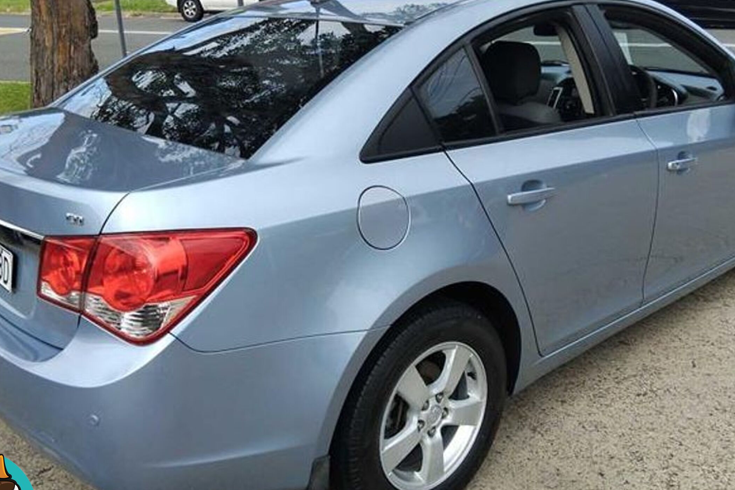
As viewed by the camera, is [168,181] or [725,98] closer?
[168,181]

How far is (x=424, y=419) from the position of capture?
2.46 m

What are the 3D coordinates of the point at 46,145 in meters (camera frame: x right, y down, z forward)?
(-0.97, -0.30, 2.45)

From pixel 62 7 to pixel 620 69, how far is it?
16.0 ft

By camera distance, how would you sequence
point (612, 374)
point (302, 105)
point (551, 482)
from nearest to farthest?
point (302, 105), point (551, 482), point (612, 374)

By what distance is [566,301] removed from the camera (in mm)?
2855

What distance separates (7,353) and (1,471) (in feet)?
2.88

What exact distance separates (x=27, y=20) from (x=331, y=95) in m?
21.2

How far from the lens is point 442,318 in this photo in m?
2.36

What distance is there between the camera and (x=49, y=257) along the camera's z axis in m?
2.06

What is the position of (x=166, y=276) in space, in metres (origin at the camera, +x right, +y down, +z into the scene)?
(-0.47, 0.07, 1.90)

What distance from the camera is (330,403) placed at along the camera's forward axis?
7.05ft

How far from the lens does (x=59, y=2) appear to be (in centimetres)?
634

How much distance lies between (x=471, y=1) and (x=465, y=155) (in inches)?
25.3

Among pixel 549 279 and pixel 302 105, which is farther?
pixel 549 279

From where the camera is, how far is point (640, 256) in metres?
3.12

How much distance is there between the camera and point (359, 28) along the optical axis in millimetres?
2680

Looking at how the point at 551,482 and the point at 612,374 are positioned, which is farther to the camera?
the point at 612,374

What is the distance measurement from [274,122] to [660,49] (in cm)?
226

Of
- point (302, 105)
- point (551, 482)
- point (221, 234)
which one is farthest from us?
point (551, 482)

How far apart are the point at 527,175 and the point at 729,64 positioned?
163 cm

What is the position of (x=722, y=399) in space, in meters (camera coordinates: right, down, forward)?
(1.41, 0.61, 3.17)

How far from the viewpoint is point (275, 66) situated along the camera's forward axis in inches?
103
